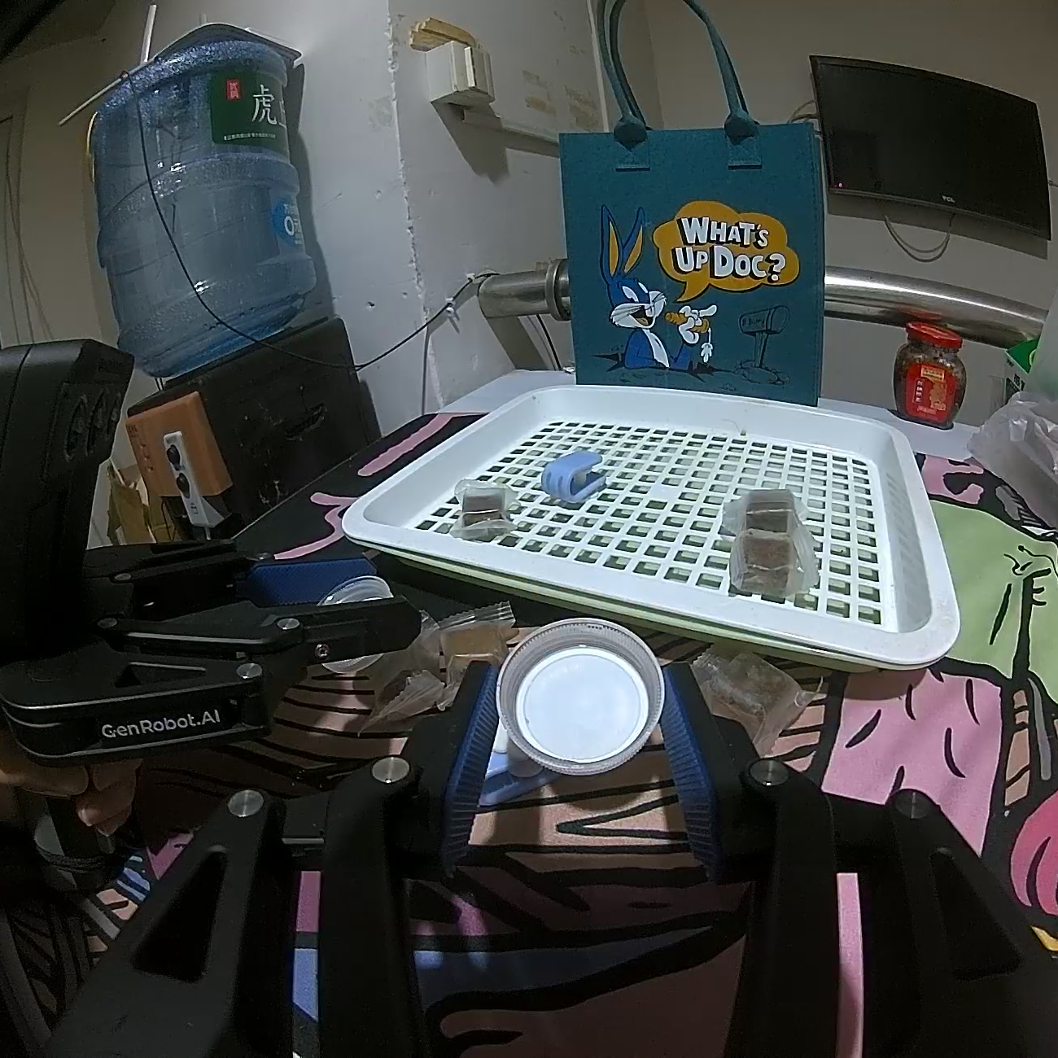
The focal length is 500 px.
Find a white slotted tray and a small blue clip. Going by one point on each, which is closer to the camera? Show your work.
White slotted tray: at (645, 548), depth ~ 25.5 cm
Small blue clip: at (569, 479), depth ~ 28.3 cm
Compare the depths: 25.5 < 28.3
Answer: white slotted tray
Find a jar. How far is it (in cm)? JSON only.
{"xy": [930, 369], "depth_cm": 38.0}
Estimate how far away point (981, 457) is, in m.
0.31
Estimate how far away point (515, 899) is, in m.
0.13
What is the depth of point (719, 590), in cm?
22.2
